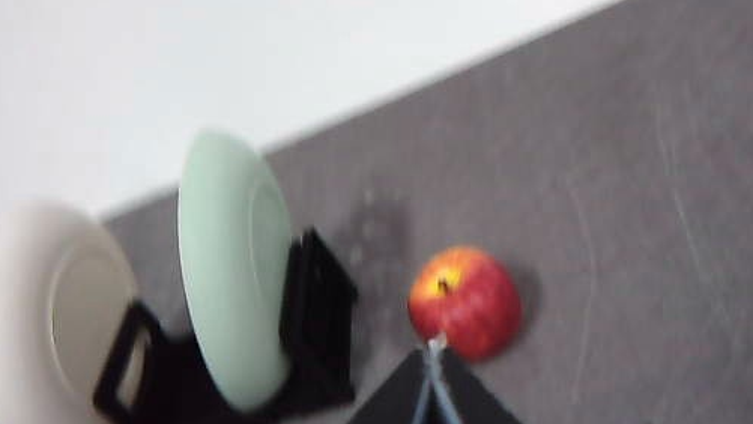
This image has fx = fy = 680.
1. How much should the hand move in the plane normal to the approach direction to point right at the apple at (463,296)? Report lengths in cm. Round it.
right: 2 cm, then down: 12 cm
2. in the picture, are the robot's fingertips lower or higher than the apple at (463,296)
lower
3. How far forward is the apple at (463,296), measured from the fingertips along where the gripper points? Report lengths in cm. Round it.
27 cm
